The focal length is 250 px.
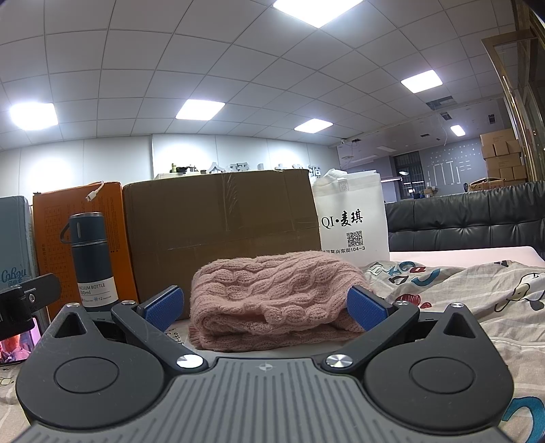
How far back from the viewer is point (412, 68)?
2.456 meters

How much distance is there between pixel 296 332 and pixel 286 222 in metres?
0.327

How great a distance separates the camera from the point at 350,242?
26.67 inches

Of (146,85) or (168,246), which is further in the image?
(146,85)

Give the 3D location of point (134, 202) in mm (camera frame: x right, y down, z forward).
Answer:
(-248, -45, 437)

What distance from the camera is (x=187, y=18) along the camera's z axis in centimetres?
149.1

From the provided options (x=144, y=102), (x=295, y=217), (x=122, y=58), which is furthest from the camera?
(x=144, y=102)

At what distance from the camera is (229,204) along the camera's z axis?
1.679 ft

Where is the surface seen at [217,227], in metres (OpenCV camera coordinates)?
(-0.094, 0.002, 0.500)

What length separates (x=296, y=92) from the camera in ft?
10.578

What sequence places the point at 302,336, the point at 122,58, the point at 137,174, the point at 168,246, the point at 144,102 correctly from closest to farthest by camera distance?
the point at 302,336
the point at 168,246
the point at 122,58
the point at 144,102
the point at 137,174

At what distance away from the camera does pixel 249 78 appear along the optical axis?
2729mm

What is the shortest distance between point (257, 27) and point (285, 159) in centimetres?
349.4

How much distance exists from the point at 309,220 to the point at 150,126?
380.0 cm

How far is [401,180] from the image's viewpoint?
5927 mm

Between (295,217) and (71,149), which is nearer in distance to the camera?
(295,217)

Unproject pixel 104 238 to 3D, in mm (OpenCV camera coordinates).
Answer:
(-253, 19, 344)

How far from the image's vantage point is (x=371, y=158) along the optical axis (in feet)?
19.968

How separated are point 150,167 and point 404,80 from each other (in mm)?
4070

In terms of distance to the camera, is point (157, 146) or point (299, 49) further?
point (157, 146)

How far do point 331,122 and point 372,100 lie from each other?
1.106 meters

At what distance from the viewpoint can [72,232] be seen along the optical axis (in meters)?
0.310

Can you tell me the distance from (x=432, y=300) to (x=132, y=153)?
422.2cm
